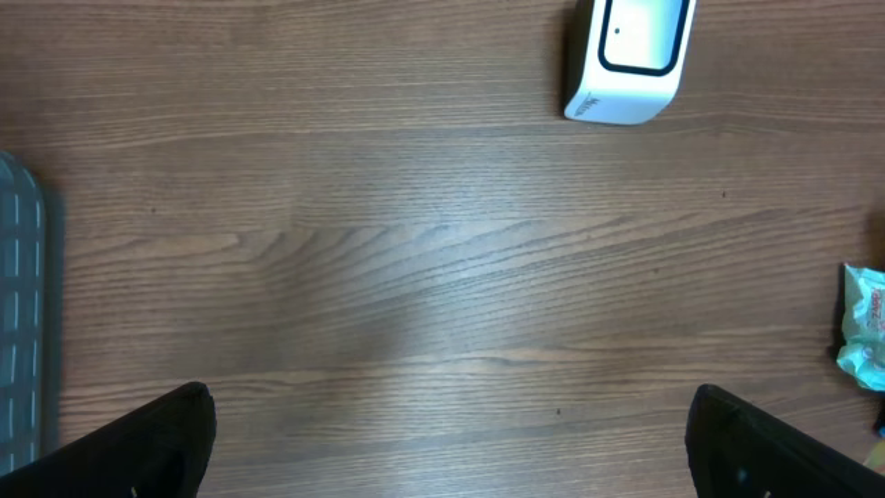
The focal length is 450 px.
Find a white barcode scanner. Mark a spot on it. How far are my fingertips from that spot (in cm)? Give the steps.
Where the fingertips would meet: at (440, 409), depth ≈ 9.5 cm
White barcode scanner: at (628, 36), depth ≈ 37.6 cm
Forward = object depth - fingertip depth = 37.6 - 9.5 = 28.1 cm
Right of the fingertips ≈ 15.6 cm
Down from the fingertips ≈ -21.4 cm
Total distance = sqrt(forward^2 + right^2 + down^2) = sqrt(28.1^2 + 15.6^2 + (-21.4)^2) = 38.6 cm
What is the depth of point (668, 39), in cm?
38.0
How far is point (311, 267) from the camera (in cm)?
40.4
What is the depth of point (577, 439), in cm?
42.5
